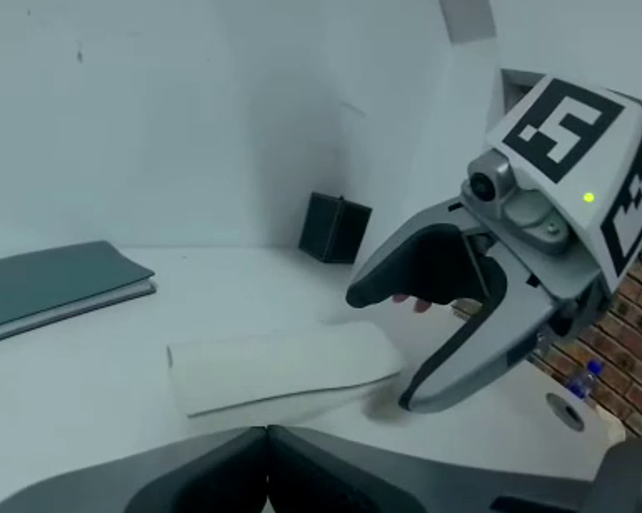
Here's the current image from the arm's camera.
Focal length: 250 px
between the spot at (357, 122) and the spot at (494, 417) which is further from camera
The spot at (357, 122).
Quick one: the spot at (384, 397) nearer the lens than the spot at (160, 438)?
Nope.
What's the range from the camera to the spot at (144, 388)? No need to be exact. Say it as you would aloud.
Eleven centimetres.
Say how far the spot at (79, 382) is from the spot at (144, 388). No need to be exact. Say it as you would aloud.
Four centimetres.
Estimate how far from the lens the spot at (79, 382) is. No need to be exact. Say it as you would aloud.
Ten centimetres.
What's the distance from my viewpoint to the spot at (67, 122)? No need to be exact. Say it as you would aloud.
Twenty-one centimetres.
